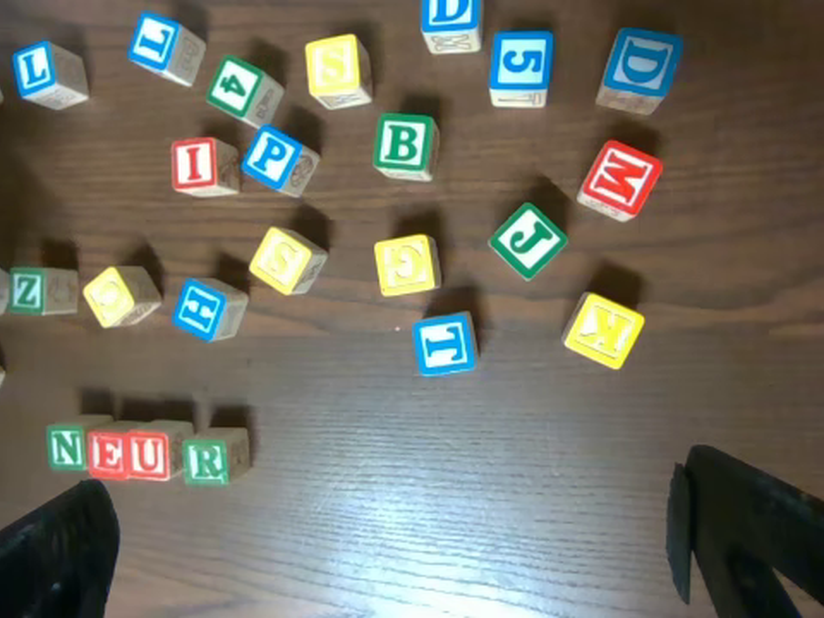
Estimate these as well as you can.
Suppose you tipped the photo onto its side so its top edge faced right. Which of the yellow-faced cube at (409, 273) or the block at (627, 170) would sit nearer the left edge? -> the yellow-faced cube
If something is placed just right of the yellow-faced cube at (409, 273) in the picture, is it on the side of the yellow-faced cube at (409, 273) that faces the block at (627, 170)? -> yes
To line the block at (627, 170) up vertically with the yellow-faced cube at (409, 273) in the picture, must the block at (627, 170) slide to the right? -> no
